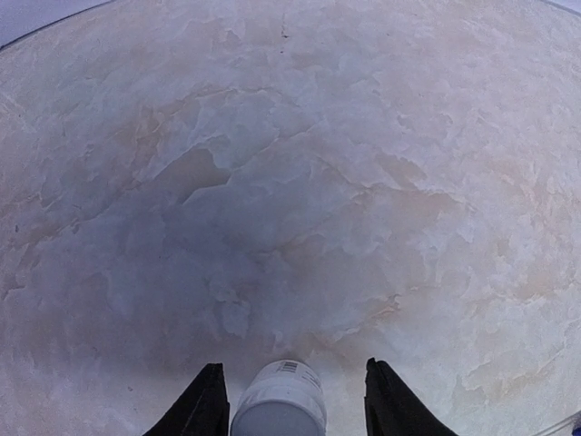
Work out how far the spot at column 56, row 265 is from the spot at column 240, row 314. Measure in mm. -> 118mm
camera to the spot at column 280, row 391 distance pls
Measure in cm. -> 9.0cm
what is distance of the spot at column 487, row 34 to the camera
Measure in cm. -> 19.4cm
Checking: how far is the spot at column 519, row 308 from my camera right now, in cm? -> 14.1cm
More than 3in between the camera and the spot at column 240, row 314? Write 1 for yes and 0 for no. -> 1
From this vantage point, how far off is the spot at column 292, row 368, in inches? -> 4.9in
